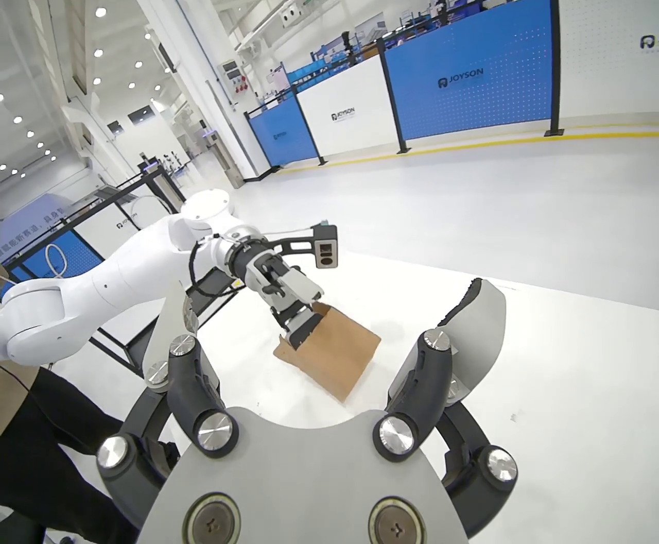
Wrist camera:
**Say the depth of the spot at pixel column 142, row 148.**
493.7 cm from the camera.

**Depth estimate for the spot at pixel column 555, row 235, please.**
Around 126.1 cm.

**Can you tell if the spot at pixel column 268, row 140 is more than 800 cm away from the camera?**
nope

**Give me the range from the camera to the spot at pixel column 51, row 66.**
The depth is 387.6 cm.

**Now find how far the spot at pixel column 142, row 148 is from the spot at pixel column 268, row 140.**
I get 277.1 cm.

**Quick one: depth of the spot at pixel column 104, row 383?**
Close to 192.5 cm.

